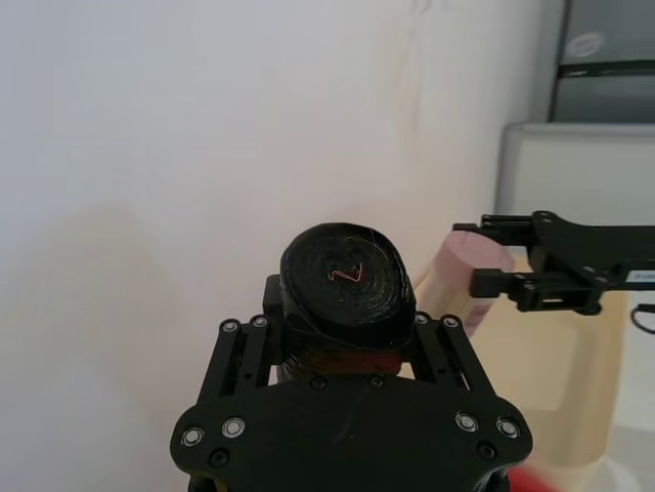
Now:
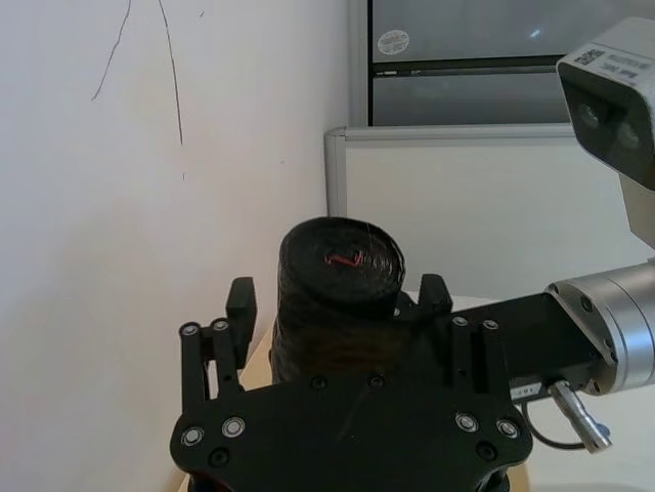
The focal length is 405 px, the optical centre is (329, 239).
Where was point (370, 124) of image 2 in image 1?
[551, 120]
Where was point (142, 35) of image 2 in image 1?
[408, 74]
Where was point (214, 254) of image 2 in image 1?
[419, 202]
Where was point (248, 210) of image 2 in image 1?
[441, 179]
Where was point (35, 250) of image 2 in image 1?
[359, 176]
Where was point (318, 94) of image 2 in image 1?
[503, 96]
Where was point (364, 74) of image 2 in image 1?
[549, 74]
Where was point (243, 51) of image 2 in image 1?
[454, 73]
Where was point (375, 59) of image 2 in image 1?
[565, 61]
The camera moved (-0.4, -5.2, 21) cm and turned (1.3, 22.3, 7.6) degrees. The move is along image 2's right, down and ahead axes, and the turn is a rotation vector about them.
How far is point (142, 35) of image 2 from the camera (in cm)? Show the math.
Same point in image 1: (408, 74)
Lens distortion: small
With the camera's turn undone = (408, 74) rotated by (-1.3, -22.3, -7.6) degrees = (227, 85)
Parallax in x = 227 - 142 = 85 px
Pixels from centre = 227 - 329 = -102 px
Depth = (focal length * move right - pixels from centre * move ahead) / parallax = (405 * (-0.4) - (-102) * 21) / 85 = (-162 - (-2142)) / 85 = 1980 / 85 = 23.3 cm
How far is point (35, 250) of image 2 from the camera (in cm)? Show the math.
Same point in image 1: (359, 176)
Lens distortion: small
With the camera's turn undone = (359, 176) rotated by (-1.3, -22.3, -7.6) degrees = (189, 190)
Parallax in x = 189 - 35 = 154 px
Pixels from centre = 189 - 329 = -140 px
Depth = (focal length * move right - pixels from centre * move ahead) / parallax = (405 * (-0.4) - (-140) * 21) / 154 = (-162 - (-2940)) / 154 = 2778 / 154 = 18.0 cm
